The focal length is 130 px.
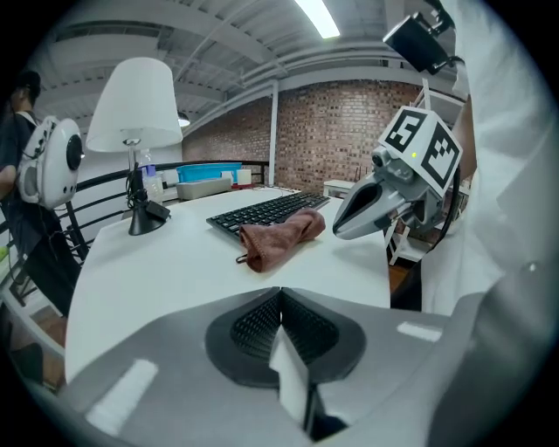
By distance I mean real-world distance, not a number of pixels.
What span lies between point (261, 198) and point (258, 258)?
1.151 ft

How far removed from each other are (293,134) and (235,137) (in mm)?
1658

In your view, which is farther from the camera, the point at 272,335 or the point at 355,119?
the point at 355,119

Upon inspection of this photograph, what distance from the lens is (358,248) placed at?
0.655 feet

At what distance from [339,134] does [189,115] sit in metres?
4.903

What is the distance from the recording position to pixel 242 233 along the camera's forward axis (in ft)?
0.505

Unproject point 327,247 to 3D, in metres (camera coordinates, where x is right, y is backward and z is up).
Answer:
(0.078, -0.201, -0.040)

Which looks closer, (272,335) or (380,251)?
(272,335)

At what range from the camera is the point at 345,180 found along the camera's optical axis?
5.926 feet

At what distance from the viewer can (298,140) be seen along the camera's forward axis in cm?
201.6

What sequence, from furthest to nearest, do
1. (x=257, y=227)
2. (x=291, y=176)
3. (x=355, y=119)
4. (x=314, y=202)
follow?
(x=291, y=176)
(x=355, y=119)
(x=314, y=202)
(x=257, y=227)

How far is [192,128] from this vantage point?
147.31 inches

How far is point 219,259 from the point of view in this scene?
16.5cm

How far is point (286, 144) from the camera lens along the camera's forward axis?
7.040 feet

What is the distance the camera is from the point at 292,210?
0.309 meters

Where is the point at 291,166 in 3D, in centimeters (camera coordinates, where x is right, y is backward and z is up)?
(21.0, -222.3, 100.5)

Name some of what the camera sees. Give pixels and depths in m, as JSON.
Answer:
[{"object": "cloth", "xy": [282, 234], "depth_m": 0.164}]

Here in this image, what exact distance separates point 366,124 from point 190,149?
220.43 inches
